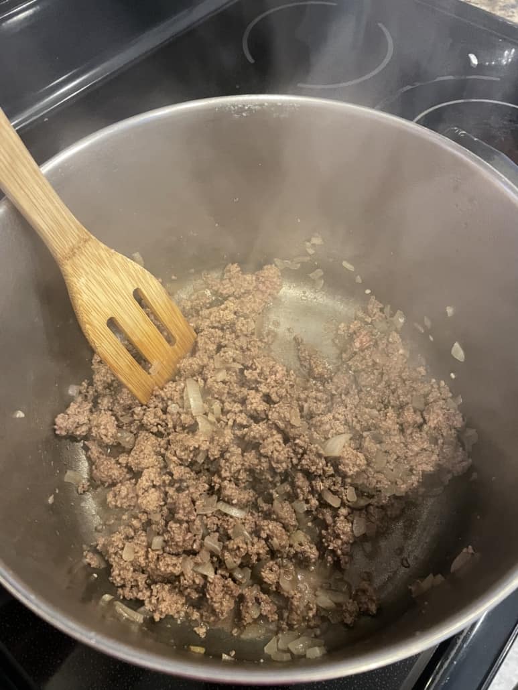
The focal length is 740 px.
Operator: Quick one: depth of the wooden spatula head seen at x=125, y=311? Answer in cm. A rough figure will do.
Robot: The camera is 37 centimetres from the wooden spatula head seen at x=125, y=311.
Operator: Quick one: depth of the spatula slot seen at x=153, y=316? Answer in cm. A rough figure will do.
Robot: The camera is 39 centimetres from the spatula slot seen at x=153, y=316.
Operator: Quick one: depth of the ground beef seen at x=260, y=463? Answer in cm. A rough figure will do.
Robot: The camera is 37 centimetres from the ground beef seen at x=260, y=463.
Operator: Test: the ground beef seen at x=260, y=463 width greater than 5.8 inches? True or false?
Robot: true
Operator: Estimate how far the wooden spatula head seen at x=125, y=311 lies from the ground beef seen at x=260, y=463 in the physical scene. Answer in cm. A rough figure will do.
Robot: I'd say 10 centimetres.
